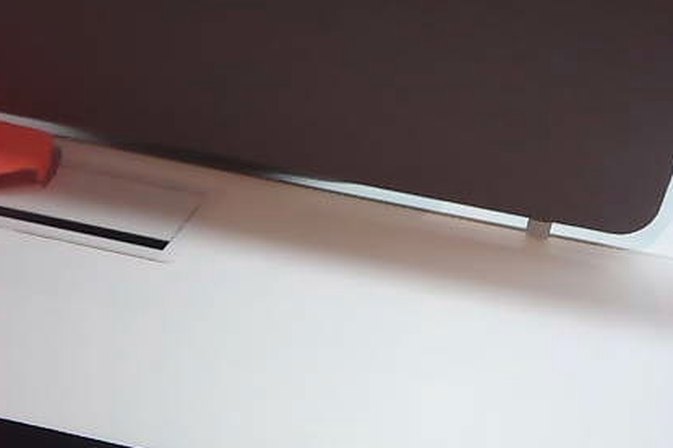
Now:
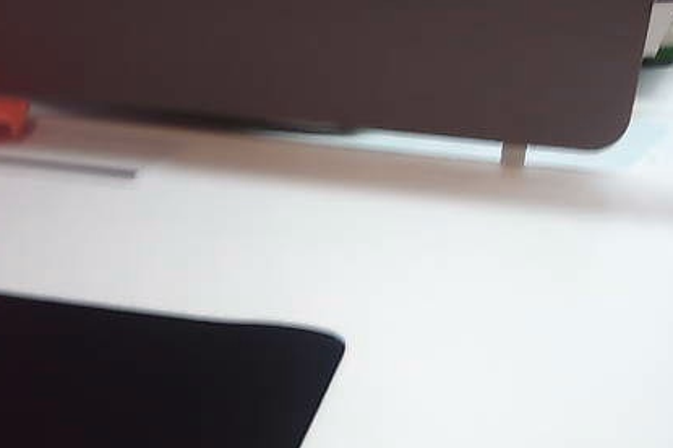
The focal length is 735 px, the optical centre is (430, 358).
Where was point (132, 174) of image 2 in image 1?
[162, 245]
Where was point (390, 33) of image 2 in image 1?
[423, 111]
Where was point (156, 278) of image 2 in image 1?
[191, 407]
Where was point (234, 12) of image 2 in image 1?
[264, 73]
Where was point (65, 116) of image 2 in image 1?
[88, 142]
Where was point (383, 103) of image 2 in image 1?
[412, 170]
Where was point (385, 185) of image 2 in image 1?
[409, 266]
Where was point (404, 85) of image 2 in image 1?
[434, 157]
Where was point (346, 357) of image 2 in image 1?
out of view
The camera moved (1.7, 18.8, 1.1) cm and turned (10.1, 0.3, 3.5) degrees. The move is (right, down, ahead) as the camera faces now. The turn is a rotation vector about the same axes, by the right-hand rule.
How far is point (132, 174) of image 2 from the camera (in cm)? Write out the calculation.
In image 1: (162, 245)
Lens distortion: small
Without the rotation = (162, 245) rotated by (-10.1, -0.3, -3.5) degrees = (158, 392)
Disparity in y = 392 - 174 = 218 px
Pixels from centre = 392 - 358 = 34 px
Depth = (focal length * move down - pixels from centre * move ahead) / disparity = (735 * 18.8 - 34 * 1.1) / 218 = (13818 - 37.4) / 218 = 13780.6 / 218 = 63.2 cm
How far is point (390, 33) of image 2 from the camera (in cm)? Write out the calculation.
In image 1: (423, 111)
Lens distortion: small
Without the rotation = (423, 111) rotated by (-10.1, -0.3, -3.5) degrees = (409, 249)
Disparity in y = 249 - 33 = 216 px
Pixels from centre = 249 - 358 = -109 px
Depth = (focal length * move down - pixels from centre * move ahead) / disparity = (735 * 18.8 - (-109) * 1.1) / 216 = (13818 - (-119.9)) / 216 = 13937.9 / 216 = 64.5 cm
